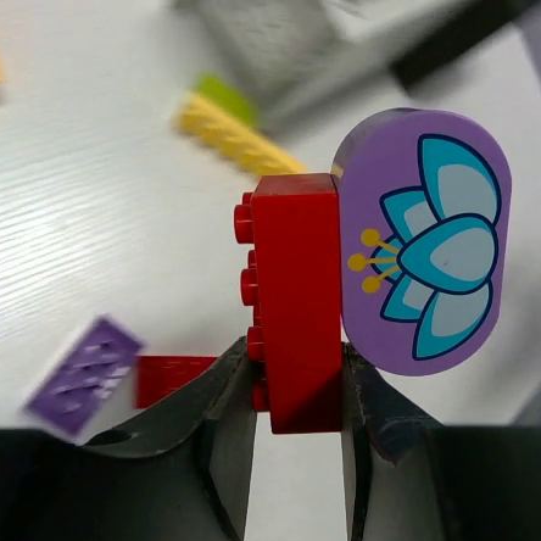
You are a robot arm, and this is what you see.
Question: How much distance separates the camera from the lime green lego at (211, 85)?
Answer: Depth: 31.9 cm.

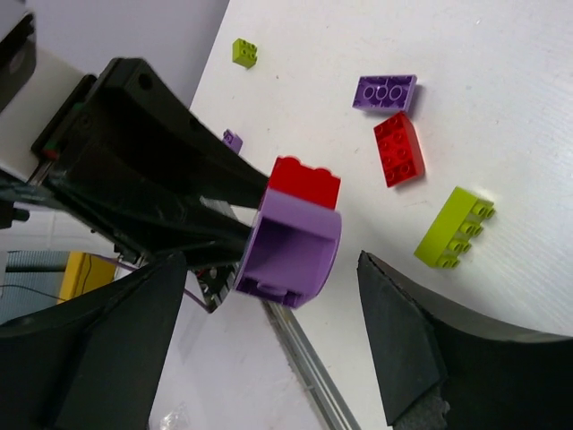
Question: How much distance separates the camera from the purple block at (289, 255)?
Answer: Depth: 13.7 cm.

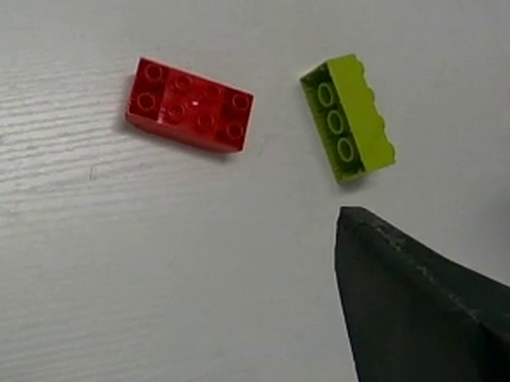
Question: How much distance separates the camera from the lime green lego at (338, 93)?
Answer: Depth: 36.6 cm.

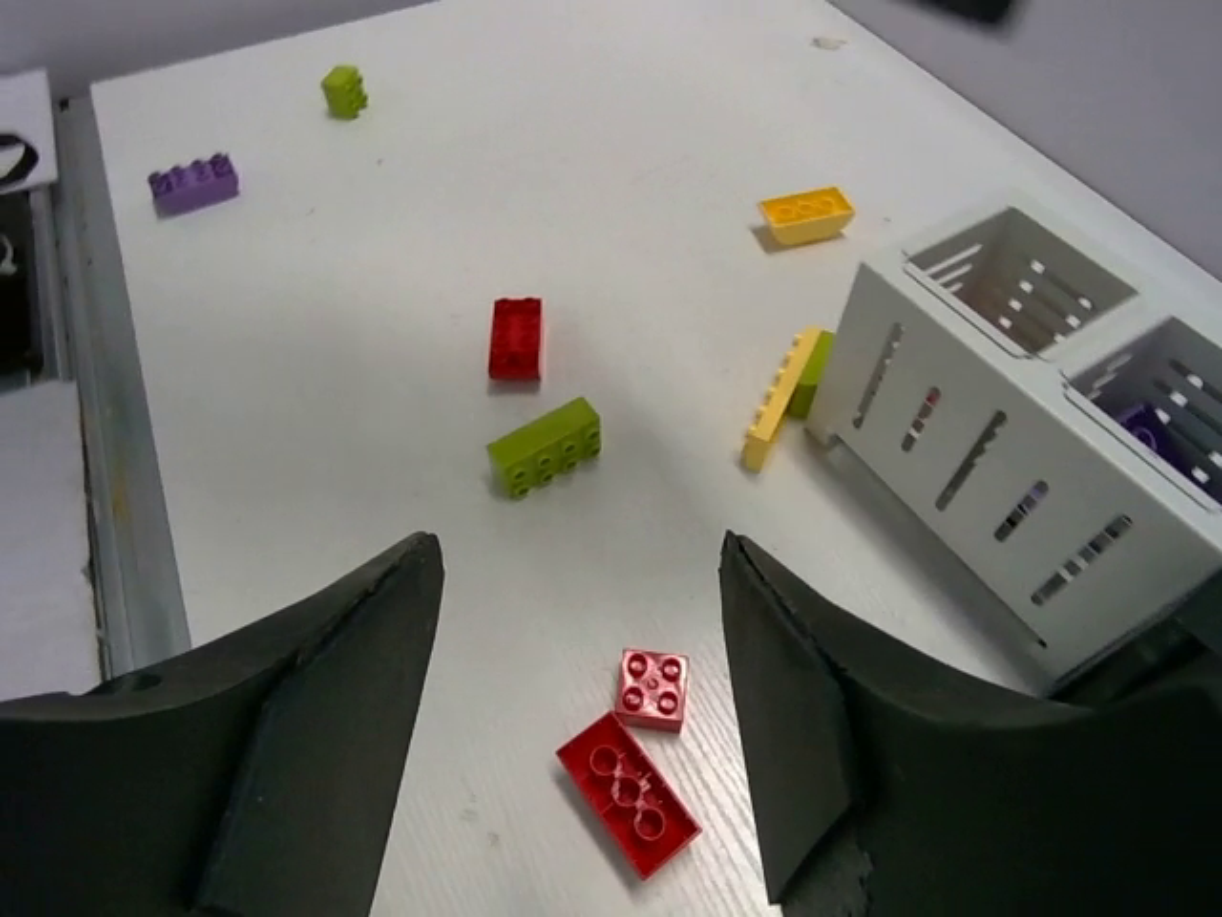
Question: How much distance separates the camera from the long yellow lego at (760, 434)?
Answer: Depth: 41.6 cm.

